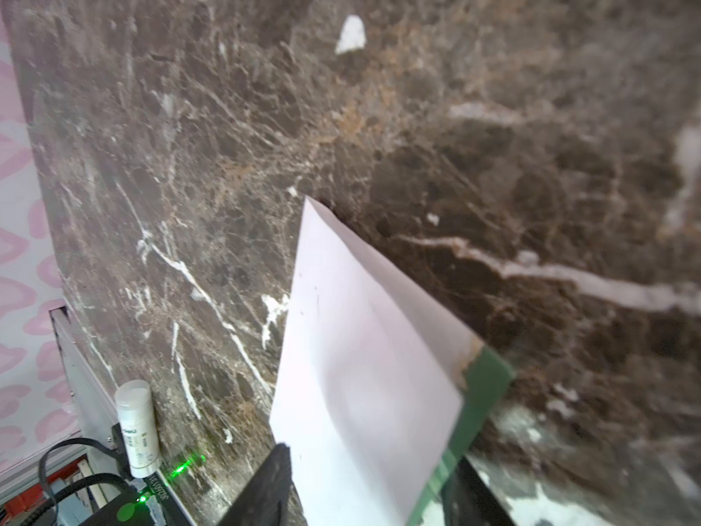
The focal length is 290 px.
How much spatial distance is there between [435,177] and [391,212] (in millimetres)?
17

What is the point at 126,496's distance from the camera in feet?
1.103

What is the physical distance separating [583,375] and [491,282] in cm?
3.1

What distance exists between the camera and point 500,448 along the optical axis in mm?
91

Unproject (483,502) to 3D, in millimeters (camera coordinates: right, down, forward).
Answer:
(30, 49, 63)

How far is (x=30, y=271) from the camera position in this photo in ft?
1.416

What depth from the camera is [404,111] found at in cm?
8.3

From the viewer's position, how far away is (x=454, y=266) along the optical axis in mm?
85

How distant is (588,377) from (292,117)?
11.7 centimetres

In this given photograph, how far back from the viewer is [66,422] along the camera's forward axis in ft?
1.884

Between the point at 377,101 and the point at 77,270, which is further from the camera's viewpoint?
the point at 77,270

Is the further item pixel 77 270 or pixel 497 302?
pixel 77 270

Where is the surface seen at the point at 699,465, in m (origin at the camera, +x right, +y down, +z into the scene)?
(0.079, 0.043, 0.063)

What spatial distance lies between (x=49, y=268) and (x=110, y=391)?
0.672ft

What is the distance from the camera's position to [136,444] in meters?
0.283

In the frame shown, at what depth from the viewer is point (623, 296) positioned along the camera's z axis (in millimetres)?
64

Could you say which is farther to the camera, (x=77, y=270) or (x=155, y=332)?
(x=77, y=270)

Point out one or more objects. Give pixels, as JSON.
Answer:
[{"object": "letter", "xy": [355, 364]}]
